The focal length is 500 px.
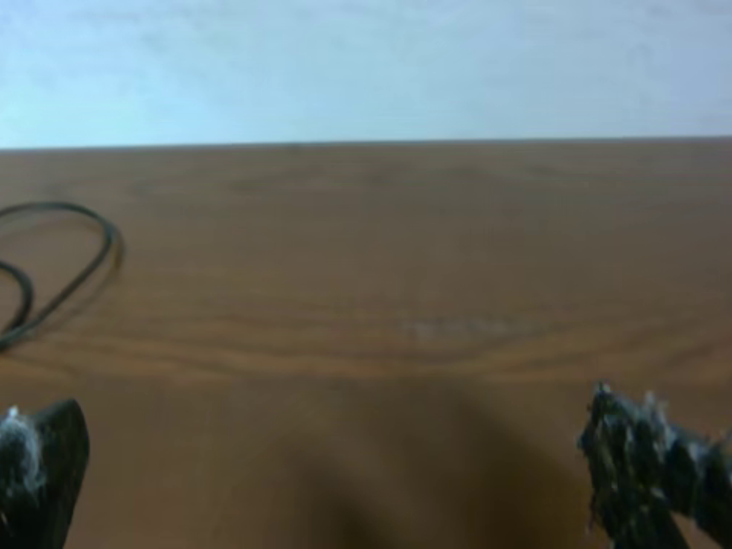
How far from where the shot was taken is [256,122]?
56.0cm

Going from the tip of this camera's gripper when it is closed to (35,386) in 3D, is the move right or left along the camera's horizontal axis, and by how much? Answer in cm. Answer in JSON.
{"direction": "left", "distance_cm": 19.4}

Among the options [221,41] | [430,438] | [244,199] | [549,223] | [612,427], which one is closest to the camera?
[612,427]

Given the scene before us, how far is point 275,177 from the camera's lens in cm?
50.9

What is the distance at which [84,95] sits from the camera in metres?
0.532

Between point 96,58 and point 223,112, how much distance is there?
144mm

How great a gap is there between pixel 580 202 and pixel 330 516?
0.368 m

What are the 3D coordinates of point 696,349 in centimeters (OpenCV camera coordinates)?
(20.5, 4.7, 32.5)

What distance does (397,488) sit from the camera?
0.245 m

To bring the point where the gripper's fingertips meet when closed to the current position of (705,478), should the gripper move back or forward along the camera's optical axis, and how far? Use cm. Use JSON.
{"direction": "back", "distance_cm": 2.3}

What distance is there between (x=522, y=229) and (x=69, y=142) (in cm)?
52.1

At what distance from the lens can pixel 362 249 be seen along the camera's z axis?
40.7 centimetres

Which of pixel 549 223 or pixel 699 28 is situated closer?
pixel 549 223

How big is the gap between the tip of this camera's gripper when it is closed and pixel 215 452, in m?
0.186

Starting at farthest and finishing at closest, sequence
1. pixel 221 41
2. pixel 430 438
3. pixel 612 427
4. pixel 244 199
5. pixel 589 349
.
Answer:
pixel 221 41 → pixel 244 199 → pixel 589 349 → pixel 430 438 → pixel 612 427

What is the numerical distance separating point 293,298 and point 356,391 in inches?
3.77

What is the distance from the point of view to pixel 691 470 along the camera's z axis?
0.073 metres

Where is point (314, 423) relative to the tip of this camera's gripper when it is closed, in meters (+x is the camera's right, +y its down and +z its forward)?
(-0.020, 0.048, 0.179)

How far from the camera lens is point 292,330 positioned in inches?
13.03

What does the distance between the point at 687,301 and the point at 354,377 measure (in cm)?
24.3

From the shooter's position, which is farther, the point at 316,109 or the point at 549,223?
the point at 316,109

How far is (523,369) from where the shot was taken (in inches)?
12.14

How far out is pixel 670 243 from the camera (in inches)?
16.56

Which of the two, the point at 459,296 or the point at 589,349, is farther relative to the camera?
the point at 459,296

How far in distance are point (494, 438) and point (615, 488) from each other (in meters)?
0.188

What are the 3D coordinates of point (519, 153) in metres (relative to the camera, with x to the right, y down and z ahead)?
(0.167, -0.133, 0.558)

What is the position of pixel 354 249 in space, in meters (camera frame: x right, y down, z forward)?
(-0.010, -0.021, 0.407)
